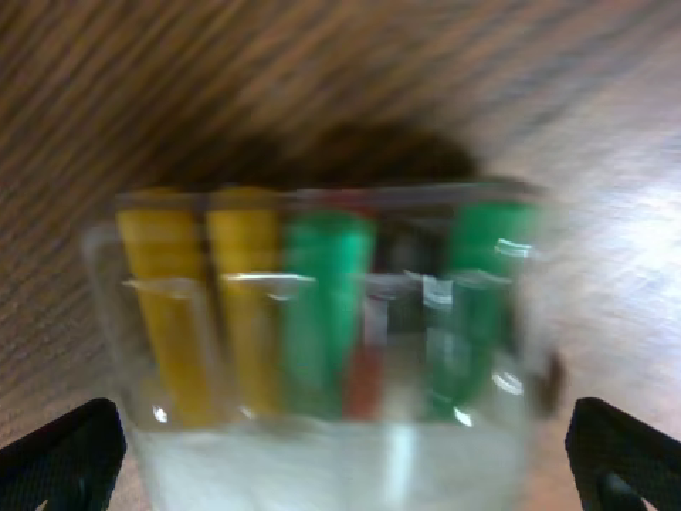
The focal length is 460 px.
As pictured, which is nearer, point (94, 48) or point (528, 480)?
point (94, 48)

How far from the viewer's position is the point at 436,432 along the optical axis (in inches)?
4.12

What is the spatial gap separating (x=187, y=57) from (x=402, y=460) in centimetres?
9.7

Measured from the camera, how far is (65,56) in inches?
3.14

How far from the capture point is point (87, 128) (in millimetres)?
84

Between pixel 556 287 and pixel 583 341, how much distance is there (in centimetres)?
1.5

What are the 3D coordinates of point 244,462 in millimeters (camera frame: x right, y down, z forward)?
(-23, 51, 112)

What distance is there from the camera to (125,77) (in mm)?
80

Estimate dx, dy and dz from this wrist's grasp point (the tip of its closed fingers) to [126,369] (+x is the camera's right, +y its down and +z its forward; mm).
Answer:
(-49, -8, 12)

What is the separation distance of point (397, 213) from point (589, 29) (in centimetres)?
4.3

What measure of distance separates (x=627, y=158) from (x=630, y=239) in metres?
0.016

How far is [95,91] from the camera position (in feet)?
0.268

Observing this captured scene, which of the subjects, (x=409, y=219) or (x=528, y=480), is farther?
(x=528, y=480)

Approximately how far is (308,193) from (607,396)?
81mm

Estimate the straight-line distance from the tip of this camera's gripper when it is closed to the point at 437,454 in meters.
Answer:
0.030

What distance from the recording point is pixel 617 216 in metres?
0.086

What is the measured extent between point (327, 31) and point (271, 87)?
13mm

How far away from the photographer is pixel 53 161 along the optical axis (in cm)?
8.7

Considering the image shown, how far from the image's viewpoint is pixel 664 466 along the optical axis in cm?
6.7

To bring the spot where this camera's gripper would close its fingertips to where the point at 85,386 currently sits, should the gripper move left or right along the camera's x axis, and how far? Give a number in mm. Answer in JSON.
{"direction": "left", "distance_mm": 60}

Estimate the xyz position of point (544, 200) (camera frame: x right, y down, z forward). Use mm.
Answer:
(38, -10, 86)

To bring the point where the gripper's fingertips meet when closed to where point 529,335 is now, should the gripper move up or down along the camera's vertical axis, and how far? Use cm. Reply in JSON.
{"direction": "up", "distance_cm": 1.8}

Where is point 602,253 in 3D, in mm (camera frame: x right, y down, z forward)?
(51, 0, 89)

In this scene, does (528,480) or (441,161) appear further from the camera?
(528,480)

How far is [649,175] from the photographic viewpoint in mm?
83
